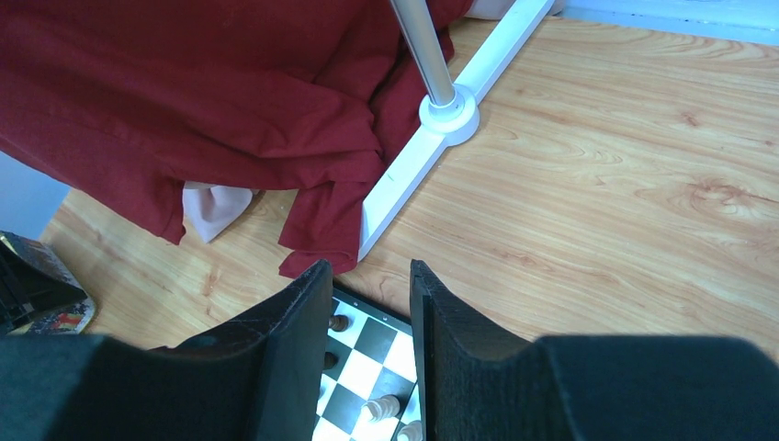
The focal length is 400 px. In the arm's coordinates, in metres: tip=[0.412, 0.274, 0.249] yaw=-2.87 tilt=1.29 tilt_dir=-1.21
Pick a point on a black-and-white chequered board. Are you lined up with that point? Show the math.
Black-and-white chequered board: pixel (371, 374)
Going straight down, the gripper lands at: (456, 337)
Error right in the image: about -0.073 m
Error up in the image: about -0.030 m
Image right, in the arm's axes = (cos(yaw), sin(yaw)) = (cos(-2.87), sin(-2.87)) = (-0.963, -0.268)
Image up, in the arm's axes = (-sin(yaw), cos(yaw)) = (0.268, -0.963)
Move = error right * image right + error up * image up = -0.073 * (-0.963, -0.268) + (-0.030) * (0.268, -0.963) = (0.062, 0.048) m
Goal = tip + move = (0.412, 0.274) + (0.062, 0.048) = (0.474, 0.322) m
Length of the move = sqrt(0.062^2 + 0.048^2) = 0.078 m
Lined up (within 0.02 m)? 0.078 >= 0.02, so no
